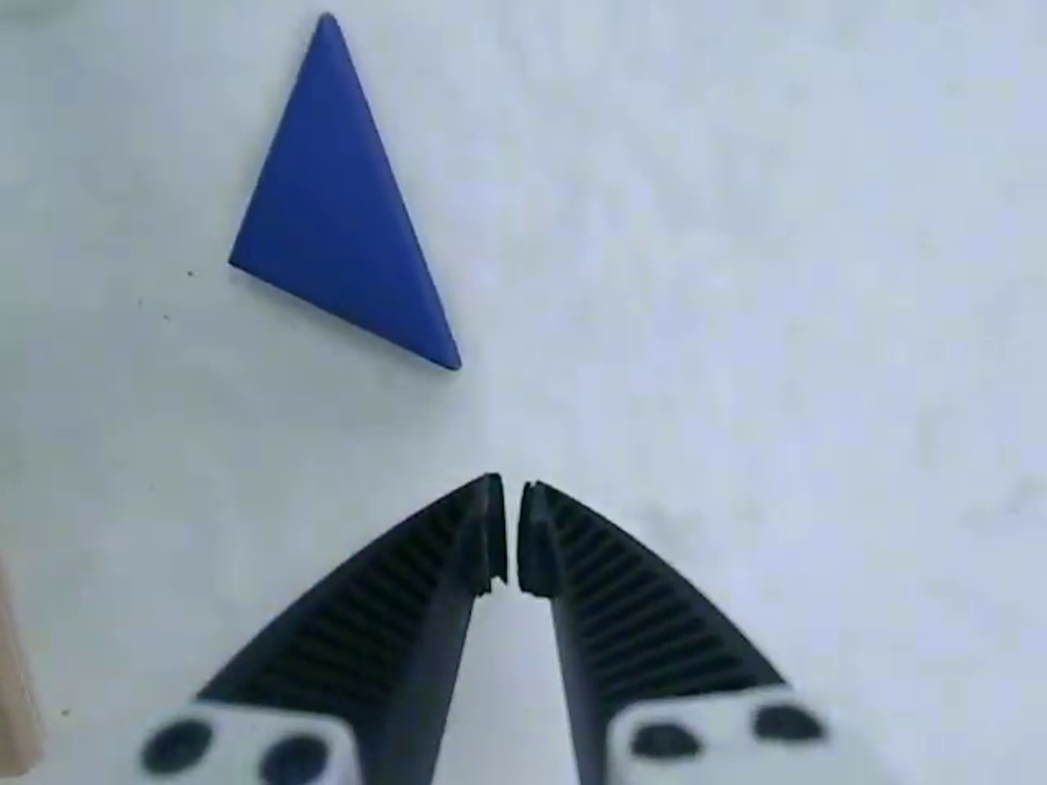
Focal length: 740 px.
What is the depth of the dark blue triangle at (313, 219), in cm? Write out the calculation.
Actual size ≈ 3.3 cm
Edges: (233, 249), (399, 188)
Size in pixels = √((399 − 233)² + (249 − 188)²) = 177 px
Distance from the camera = focal length × actual size / size in pixels = 740 × 3.3 / 177 = 13.8 cm
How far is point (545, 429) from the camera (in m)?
0.152
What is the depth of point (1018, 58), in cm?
13.0
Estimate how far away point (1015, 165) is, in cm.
13.4
